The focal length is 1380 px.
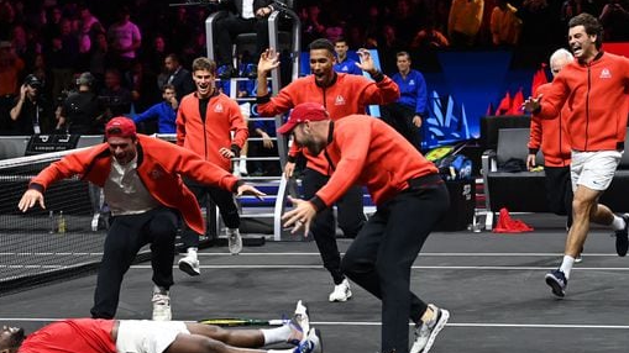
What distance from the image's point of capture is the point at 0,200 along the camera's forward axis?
777 inches

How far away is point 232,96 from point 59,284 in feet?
16.7

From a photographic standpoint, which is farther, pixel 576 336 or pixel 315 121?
pixel 576 336

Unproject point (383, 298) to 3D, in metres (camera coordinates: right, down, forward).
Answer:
(0.43, 0.75, 8.51)

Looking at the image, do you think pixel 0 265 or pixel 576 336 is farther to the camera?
pixel 0 265

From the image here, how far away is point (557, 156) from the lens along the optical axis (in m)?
14.0

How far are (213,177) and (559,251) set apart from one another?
6.71m

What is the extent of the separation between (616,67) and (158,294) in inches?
173

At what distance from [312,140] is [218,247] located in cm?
856

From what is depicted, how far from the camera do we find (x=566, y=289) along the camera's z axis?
12.4 metres

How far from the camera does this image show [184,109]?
14.7 m

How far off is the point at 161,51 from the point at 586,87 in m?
12.9

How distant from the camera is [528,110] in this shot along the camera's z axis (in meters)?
11.8

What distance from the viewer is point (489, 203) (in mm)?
18528

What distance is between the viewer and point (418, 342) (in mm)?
9036

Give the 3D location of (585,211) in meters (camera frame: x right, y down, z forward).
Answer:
(2.31, 0.30, 11.82)

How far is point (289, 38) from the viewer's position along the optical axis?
18342 millimetres

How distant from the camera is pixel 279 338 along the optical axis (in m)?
8.95

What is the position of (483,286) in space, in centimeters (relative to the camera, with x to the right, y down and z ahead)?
(155, 101, 1268)

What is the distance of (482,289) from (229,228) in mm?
3508

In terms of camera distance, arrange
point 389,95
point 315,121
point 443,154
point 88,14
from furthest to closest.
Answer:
point 88,14 → point 443,154 → point 389,95 → point 315,121

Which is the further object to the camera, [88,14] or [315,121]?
[88,14]

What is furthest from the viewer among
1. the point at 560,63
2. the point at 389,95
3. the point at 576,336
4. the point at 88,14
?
the point at 88,14
